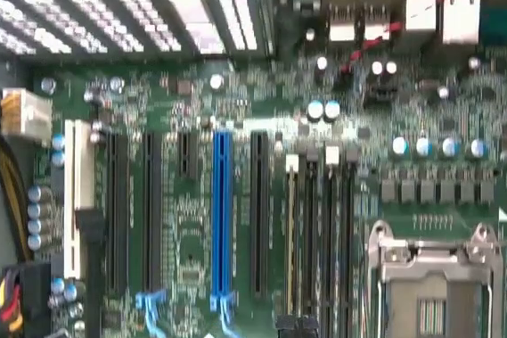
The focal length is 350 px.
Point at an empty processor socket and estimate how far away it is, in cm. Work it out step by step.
Position in the image: (432, 302)
Endpoints: (379, 302), (502, 305)
Size in pixels = √((502 - 379)² + (305 - 302)²) = 123 px
Physical size ≈ 6.7 cm
Depth = focal length × physical size / size in pixels = 350 × 6.7 / 123 = 19.1 cm
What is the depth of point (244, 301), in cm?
20.0
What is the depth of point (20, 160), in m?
0.195
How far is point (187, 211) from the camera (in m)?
0.201
